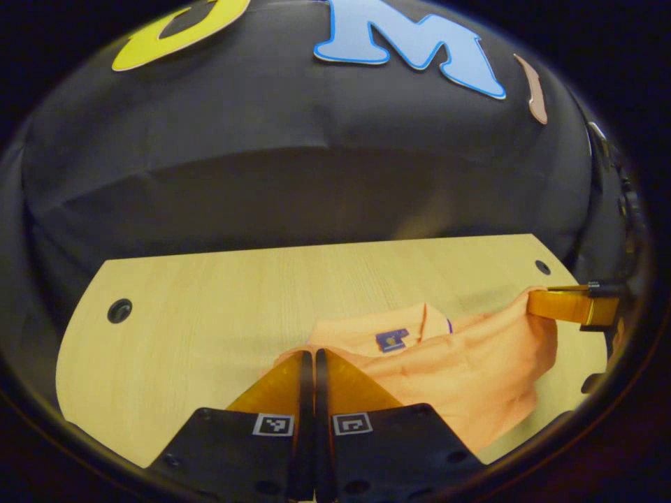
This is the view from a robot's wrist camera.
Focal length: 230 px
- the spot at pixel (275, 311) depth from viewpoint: 0.285 m.
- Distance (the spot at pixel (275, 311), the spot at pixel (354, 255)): 0.183 m.
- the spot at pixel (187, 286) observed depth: 0.299 m.
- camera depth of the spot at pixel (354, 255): 0.399 m.
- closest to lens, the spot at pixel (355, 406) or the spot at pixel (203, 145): The spot at pixel (355, 406).
